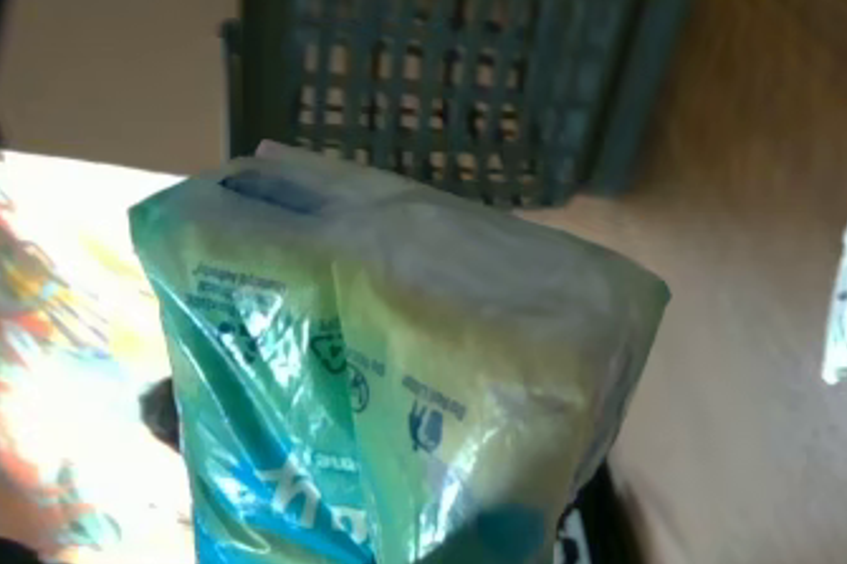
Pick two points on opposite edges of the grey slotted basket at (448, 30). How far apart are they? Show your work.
Real size: about 28.6 cm
Edge pixels: (226, 30), (676, 30)
Size in the image = 676 - 226 = 450 px
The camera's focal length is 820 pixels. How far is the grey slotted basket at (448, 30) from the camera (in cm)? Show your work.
Distance from the camera = focal length * real size / size in the image = 820 * 28.6 / 450 = 52.1 cm
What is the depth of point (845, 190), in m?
0.34
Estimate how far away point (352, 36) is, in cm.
49.3
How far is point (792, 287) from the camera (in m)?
0.38
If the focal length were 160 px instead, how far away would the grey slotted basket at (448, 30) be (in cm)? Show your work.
Distance from the camera = focal length * real size / size in the image = 160 * 28.6 / 450 = 10.2 cm
